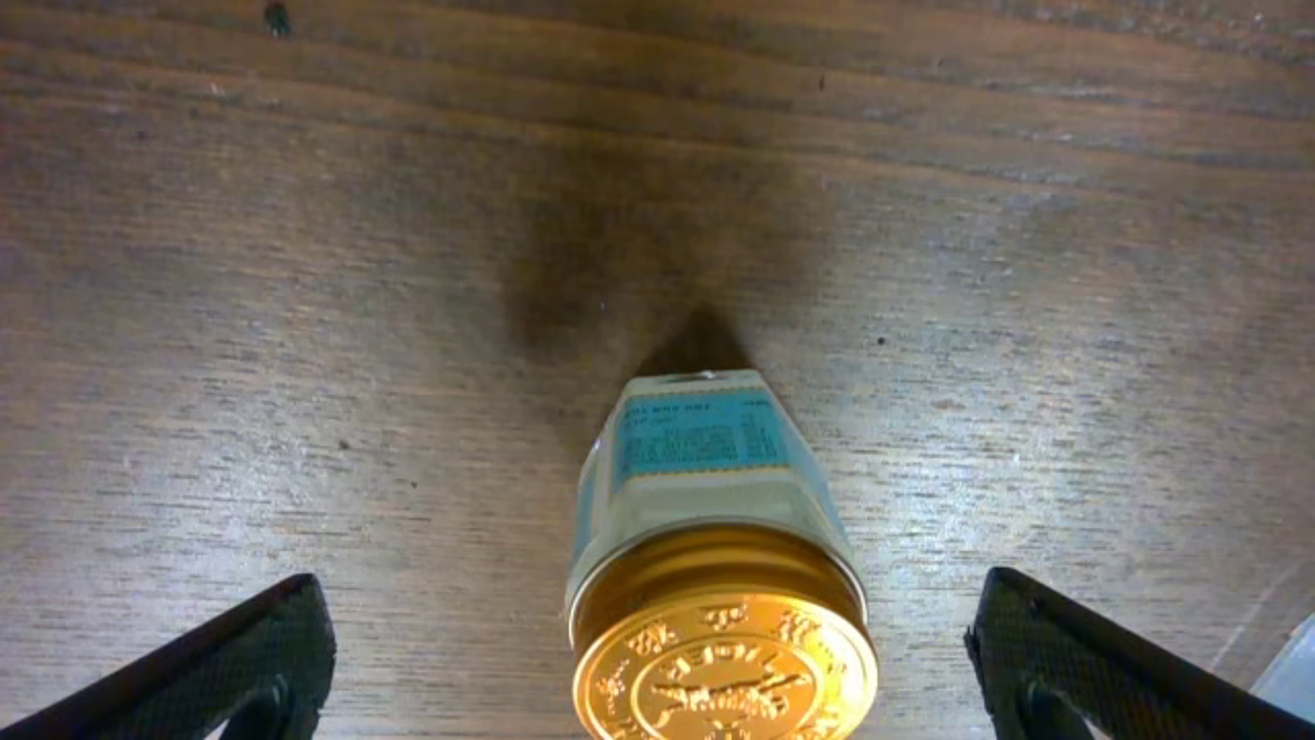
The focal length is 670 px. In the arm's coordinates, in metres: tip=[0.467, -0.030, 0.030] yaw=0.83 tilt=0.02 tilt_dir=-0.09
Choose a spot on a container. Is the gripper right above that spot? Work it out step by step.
Container: at (714, 586)
Where the gripper would land: (652, 607)
Error right in the picture ≈ 0.006 m
Error up in the picture ≈ 0.017 m
Picture right, in the arm's axes = (cos(yaw), sin(yaw)) = (cos(0.83), sin(0.83)) = (0.675, 0.738)
Picture up, in the arm's axes = (-sin(yaw), cos(yaw)) = (-0.738, 0.675)
Move = error right · picture right + error up · picture up = 0.006 · (0.675, 0.738) + 0.017 · (-0.738, 0.675) = (-0.008, 0.016) m
New position = tip + move = (0.467, -0.030) + (-0.008, 0.016) = (0.459, -0.014) m
Length of the move = √((-0.008)² + 0.016²) = 0.018 m
Lined up (within 0.02 m)? 0.018 < 0.02, so yes
